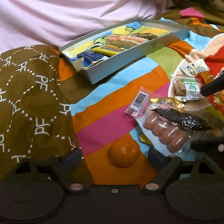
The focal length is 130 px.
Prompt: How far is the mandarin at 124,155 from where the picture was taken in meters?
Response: 0.140

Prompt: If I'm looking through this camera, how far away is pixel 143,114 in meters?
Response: 0.179

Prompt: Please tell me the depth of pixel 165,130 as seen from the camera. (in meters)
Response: 0.159

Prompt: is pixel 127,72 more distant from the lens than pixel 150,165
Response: Yes.

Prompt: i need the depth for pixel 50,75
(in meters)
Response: 0.256

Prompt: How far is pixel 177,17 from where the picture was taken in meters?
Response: 0.319

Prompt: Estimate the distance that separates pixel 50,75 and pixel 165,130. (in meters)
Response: 0.250

